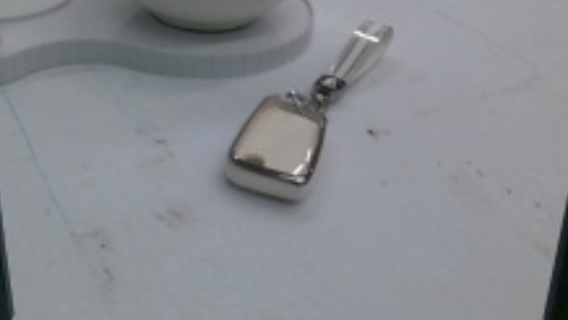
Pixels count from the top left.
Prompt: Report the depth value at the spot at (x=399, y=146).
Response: 0.309 meters

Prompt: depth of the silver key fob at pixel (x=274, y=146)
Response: 0.267 meters

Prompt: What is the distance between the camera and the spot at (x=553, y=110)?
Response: 0.365 meters

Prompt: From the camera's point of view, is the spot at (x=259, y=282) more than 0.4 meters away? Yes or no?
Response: no

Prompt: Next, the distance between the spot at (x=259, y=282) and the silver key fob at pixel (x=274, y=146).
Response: 0.072 meters

